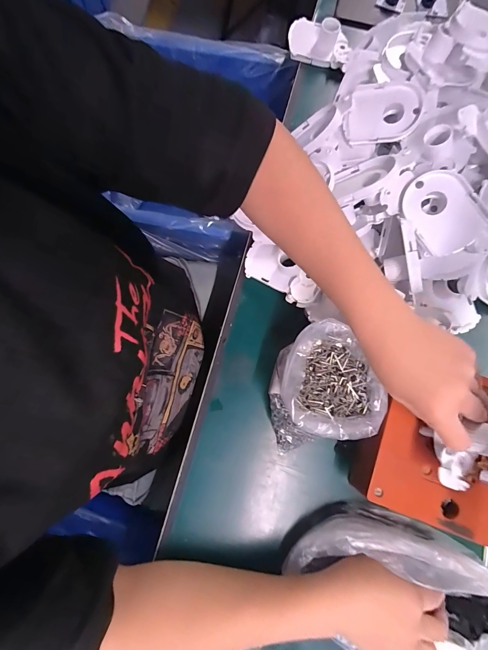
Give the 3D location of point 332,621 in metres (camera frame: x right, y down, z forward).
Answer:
(0.081, 0.269, 0.286)

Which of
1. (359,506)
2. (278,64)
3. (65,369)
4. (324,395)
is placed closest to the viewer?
(65,369)

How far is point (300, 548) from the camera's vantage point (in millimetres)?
322

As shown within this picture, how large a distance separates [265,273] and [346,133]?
0.21 meters

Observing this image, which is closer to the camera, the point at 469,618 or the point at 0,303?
the point at 0,303

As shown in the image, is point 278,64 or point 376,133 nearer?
point 376,133

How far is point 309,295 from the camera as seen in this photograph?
36.7 cm

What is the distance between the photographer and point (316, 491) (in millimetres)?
361

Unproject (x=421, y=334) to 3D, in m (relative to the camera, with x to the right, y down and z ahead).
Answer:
(0.137, 0.007, 0.243)

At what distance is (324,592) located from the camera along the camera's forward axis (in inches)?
11.75

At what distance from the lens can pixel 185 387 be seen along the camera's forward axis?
412 millimetres

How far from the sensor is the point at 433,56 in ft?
1.20

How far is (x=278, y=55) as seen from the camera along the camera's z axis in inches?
24.77

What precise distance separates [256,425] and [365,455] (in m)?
0.12

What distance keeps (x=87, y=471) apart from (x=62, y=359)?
8.1 centimetres

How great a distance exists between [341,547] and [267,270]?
0.987 feet

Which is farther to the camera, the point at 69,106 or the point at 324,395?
the point at 324,395

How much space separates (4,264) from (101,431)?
0.13 metres

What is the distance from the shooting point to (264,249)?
390mm

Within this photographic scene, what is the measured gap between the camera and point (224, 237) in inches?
22.22

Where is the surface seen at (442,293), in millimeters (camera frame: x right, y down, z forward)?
(249, -40, 396)

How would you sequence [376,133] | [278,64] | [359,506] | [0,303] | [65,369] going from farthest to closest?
1. [278,64]
2. [376,133]
3. [359,506]
4. [65,369]
5. [0,303]

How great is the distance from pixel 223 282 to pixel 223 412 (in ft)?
0.95
